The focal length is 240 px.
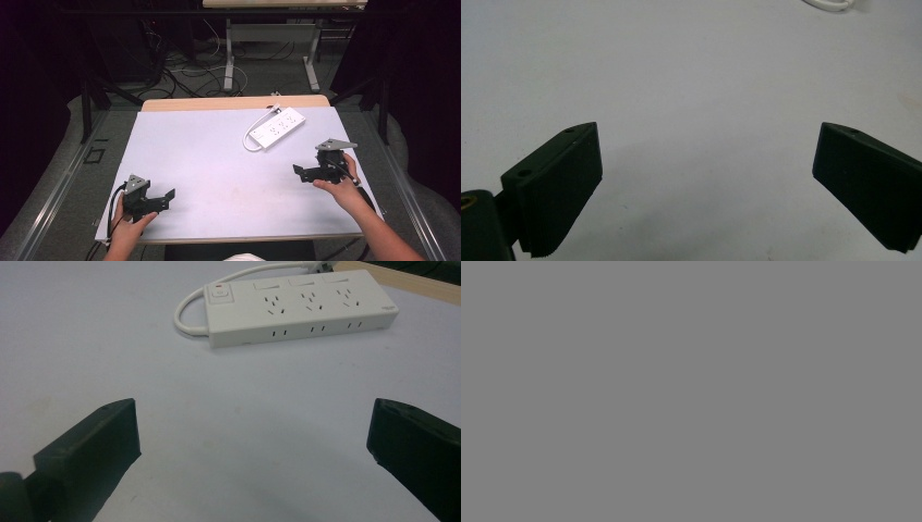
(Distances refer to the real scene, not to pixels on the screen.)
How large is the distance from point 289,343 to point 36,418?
263mm

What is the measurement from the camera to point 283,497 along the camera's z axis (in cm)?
17.9

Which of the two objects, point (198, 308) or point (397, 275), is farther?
point (397, 275)

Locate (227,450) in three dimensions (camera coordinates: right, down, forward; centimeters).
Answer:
(-0.2, 5.0, 19.9)

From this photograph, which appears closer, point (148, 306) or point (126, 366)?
point (126, 366)

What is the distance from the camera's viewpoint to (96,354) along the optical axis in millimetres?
261

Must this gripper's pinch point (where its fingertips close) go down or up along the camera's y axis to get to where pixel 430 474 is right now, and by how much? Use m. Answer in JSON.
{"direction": "down", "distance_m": 0.018}

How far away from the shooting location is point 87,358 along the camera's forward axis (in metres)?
0.257

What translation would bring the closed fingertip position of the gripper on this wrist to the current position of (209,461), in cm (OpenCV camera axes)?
(-2.6, 5.1, 8.2)

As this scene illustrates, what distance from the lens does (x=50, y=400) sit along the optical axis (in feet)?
0.747

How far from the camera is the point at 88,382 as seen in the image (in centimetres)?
23.9

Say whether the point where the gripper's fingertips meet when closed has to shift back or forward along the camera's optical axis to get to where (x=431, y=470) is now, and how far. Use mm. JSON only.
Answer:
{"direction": "back", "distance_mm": 45}

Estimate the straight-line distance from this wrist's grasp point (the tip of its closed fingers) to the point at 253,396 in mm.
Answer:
117

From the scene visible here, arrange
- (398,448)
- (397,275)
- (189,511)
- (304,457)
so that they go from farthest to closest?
(397,275) > (304,457) > (189,511) > (398,448)

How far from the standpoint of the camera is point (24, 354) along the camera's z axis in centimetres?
26.2

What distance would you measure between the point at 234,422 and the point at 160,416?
68mm

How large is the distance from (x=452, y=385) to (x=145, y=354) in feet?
1.040

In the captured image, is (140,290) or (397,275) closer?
(140,290)

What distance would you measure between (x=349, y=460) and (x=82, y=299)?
367 mm

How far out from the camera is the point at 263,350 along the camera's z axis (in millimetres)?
261

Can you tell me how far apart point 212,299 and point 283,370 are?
11.6 cm

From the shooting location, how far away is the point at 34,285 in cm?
33.5

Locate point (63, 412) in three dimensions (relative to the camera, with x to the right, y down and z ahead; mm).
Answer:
(-156, 20, 220)

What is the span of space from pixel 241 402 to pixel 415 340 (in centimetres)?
21.7

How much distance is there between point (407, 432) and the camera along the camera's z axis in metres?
0.074

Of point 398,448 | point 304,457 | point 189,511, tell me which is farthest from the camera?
point 304,457

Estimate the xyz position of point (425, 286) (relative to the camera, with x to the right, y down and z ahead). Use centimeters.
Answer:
(29.6, -15.9, 35.6)
